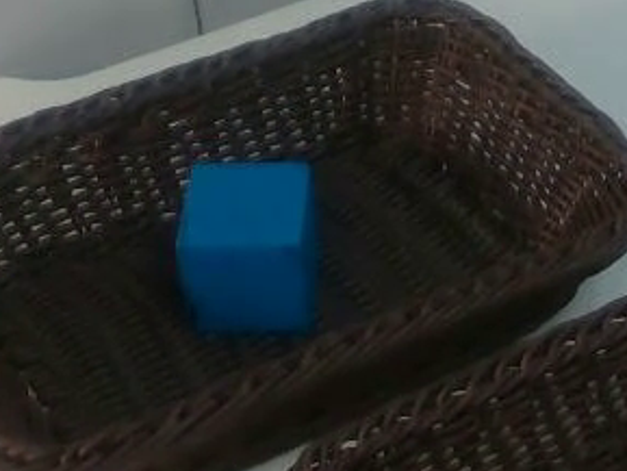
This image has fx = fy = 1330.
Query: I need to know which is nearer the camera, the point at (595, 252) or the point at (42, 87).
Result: The point at (595, 252)
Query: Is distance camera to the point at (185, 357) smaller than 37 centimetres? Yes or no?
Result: No
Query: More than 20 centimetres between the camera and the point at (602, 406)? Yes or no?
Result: Yes
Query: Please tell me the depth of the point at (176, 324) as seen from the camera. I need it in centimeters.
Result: Roughly 56.3 centimetres
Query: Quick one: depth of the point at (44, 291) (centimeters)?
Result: Roughly 58.2 centimetres
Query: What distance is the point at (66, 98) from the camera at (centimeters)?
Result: Roughly 71.3 centimetres
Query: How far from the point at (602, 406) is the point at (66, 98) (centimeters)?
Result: Roughly 35.0 centimetres
